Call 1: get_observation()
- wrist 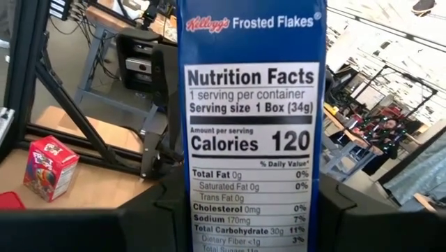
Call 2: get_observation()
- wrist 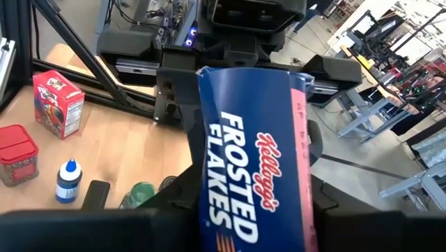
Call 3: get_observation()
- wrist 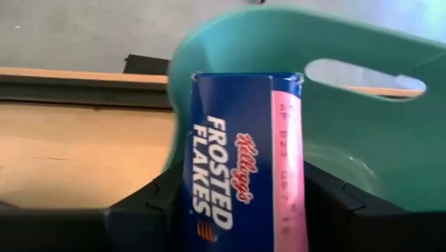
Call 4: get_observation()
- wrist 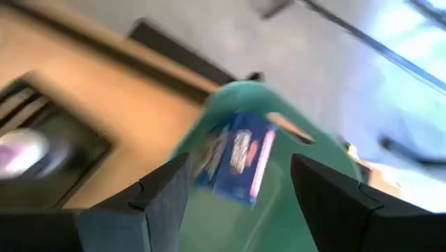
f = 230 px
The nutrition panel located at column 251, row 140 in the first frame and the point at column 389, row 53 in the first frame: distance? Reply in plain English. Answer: 4.77 meters or so.
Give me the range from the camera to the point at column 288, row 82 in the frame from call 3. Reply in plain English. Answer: The camera is 0.07 meters from the point at column 288, row 82 in the frame from call 3.
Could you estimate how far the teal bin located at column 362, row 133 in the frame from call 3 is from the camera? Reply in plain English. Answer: It's roughly 0.16 meters from the lens.
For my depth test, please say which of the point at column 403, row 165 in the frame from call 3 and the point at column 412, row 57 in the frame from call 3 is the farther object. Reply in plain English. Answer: The point at column 403, row 165 in the frame from call 3 is deeper.
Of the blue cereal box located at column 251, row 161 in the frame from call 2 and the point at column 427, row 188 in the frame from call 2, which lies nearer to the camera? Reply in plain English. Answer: The blue cereal box located at column 251, row 161 in the frame from call 2, I think.
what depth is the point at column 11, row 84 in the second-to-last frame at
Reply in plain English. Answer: It's roughly 0.19 meters from the lens.
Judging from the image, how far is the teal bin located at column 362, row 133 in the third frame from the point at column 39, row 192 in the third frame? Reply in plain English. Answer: Close to 0.25 meters.
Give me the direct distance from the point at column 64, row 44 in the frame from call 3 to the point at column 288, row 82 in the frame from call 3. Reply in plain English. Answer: Close to 1.43 meters.
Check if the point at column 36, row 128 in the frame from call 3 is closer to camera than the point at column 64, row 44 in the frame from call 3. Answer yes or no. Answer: yes
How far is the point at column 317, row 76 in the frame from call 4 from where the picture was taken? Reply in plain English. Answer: I'd say 1.47 meters.
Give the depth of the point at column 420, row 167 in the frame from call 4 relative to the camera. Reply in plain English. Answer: 1.63 meters from the camera.
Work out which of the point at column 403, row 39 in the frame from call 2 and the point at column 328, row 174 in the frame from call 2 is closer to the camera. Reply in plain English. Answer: Closer: the point at column 328, row 174 in the frame from call 2
